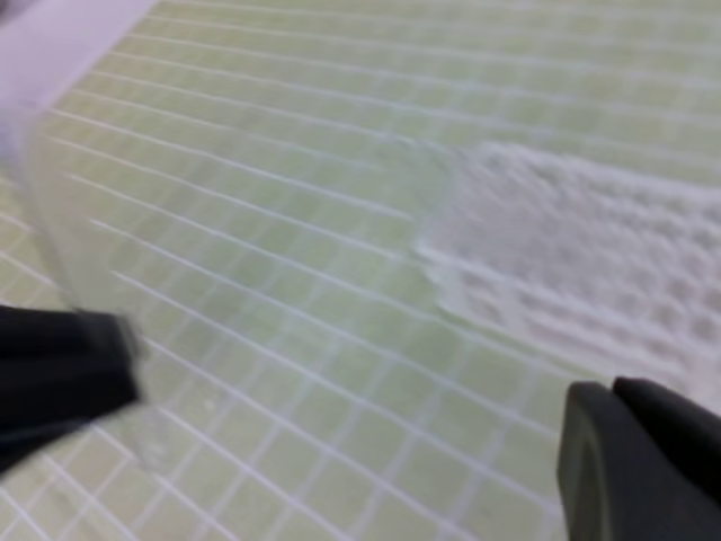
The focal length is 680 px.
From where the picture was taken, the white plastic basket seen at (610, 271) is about 432mm away.
